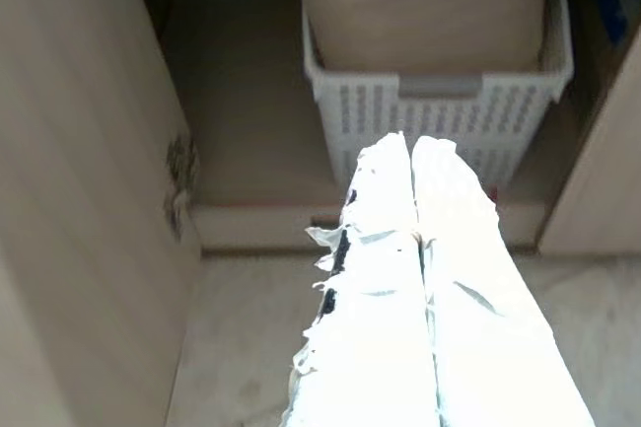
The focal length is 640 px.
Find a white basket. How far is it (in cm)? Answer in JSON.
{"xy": [479, 110], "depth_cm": 64.4}
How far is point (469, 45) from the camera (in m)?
0.618
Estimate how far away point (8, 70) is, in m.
0.363
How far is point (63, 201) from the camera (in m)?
0.429
